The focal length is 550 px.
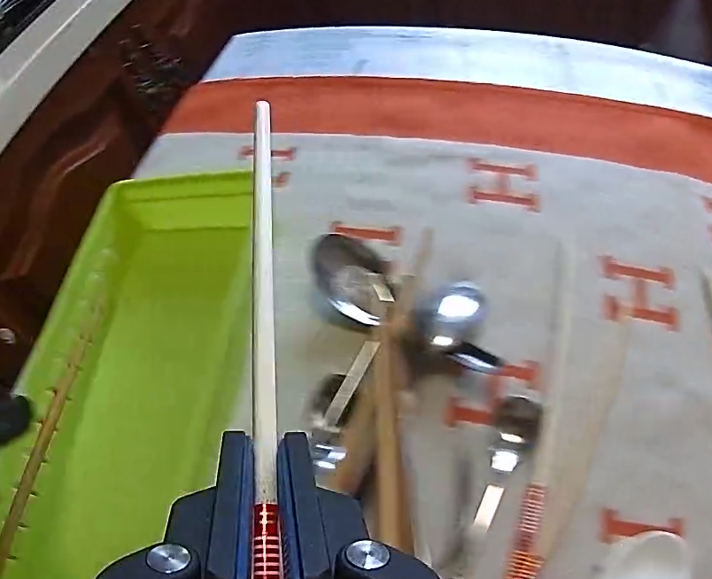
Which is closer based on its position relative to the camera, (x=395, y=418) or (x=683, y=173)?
(x=395, y=418)

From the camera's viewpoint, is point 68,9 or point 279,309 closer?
point 279,309

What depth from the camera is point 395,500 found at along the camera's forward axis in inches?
9.19

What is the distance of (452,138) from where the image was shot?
386mm

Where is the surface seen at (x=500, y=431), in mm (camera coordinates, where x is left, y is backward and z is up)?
(-73, -257, -69)

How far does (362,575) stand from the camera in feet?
0.245

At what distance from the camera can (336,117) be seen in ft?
1.371

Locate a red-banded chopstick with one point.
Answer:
(263, 278)

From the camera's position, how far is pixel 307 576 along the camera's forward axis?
0.247 ft

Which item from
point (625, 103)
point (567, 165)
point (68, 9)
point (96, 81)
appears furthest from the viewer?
point (96, 81)

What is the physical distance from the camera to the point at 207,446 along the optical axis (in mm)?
259

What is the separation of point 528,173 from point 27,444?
360mm

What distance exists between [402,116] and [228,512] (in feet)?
1.207

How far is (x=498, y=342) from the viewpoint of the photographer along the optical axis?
0.290 meters

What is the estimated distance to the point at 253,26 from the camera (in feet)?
2.792

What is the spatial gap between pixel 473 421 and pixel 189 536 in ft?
0.676

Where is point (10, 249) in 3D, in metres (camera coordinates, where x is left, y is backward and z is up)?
(0.323, -0.438, 0.043)

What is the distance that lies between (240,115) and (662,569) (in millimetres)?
439
